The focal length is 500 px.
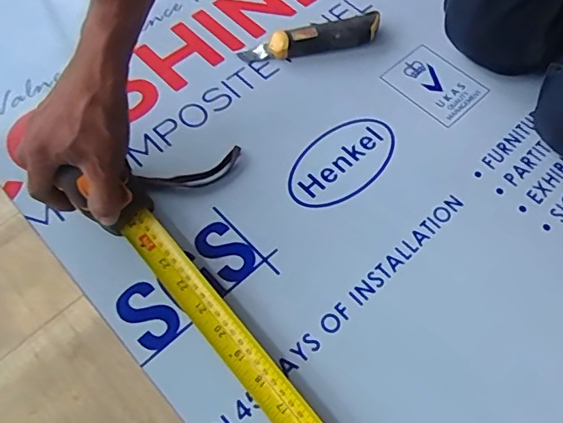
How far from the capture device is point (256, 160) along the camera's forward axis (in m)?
0.478

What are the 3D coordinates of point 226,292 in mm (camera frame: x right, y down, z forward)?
(-46, 68, 422)

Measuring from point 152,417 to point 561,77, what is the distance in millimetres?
446

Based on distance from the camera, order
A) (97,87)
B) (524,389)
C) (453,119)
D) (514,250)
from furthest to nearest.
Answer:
(453,119) → (514,250) → (524,389) → (97,87)

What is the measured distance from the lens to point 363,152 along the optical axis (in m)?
0.481

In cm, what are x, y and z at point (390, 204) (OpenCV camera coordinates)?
(10.1, -0.6, 45.6)

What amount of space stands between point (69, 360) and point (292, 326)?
178 mm

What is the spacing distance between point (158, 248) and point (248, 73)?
0.217 m

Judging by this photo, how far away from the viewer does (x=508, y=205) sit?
0.458m

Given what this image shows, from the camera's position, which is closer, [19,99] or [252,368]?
[252,368]

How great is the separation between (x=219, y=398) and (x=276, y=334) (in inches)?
2.56

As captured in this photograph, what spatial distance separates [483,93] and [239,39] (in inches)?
10.67

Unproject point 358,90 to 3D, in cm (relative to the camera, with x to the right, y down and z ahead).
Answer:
(8.2, -12.9, 52.1)

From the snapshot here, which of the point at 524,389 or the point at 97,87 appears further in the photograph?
the point at 524,389

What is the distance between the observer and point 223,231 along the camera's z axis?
0.447 meters

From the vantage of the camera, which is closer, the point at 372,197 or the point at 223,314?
the point at 223,314

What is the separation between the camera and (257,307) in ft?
1.362

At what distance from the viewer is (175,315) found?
1.355 ft

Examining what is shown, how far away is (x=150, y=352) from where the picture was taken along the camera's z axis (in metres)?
0.400

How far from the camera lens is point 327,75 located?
0.531 meters

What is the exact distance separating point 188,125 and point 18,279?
0.677 ft

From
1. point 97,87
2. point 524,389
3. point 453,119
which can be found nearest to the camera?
point 97,87

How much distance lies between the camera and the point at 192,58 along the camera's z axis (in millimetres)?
538
